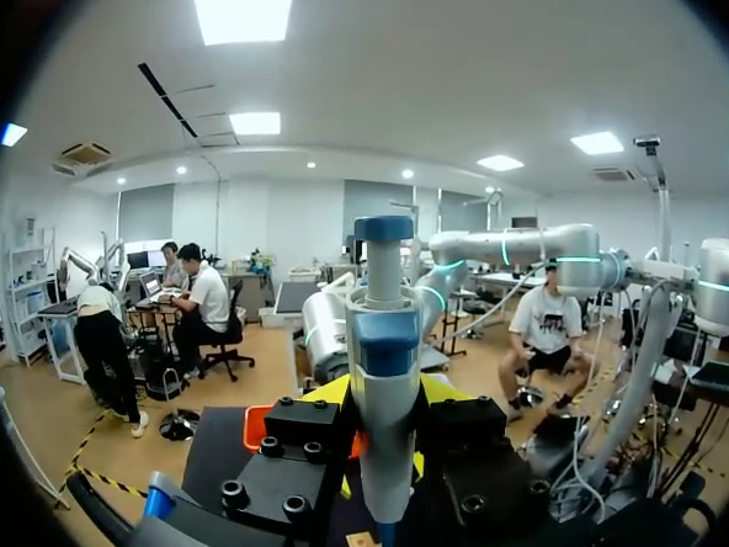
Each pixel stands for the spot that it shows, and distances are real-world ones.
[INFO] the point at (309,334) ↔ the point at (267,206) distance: 16.5 feet.
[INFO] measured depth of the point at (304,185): 16.7 feet.
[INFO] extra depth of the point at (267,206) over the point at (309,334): 14.6 feet.
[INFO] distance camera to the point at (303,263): 17.3 feet.
